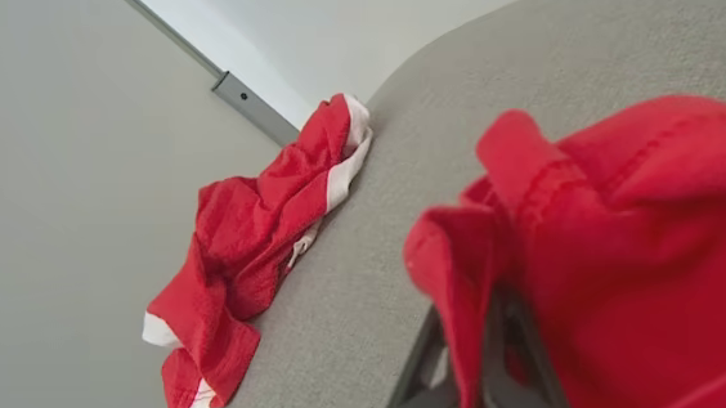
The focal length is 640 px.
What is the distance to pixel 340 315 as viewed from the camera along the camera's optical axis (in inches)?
13.49

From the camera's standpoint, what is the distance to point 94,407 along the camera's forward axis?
100.5 centimetres

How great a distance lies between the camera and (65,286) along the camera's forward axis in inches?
39.29

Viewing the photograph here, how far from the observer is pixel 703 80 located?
0.234 metres

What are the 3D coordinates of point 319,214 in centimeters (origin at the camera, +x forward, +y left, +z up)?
(43.2, 2.7, -0.7)

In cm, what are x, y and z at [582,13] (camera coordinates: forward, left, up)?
(36.4, -12.9, 11.4)

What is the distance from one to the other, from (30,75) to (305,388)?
833 mm

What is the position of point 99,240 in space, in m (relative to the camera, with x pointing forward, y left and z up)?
(1.025, 0.378, -0.055)

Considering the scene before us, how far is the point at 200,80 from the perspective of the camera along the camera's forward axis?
43.71 inches

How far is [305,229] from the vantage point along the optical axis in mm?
438

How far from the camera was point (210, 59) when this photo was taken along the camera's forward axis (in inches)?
43.60

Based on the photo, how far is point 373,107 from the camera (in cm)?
54.1

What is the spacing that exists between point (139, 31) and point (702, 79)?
3.204 feet

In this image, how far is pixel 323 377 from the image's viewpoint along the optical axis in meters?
0.321
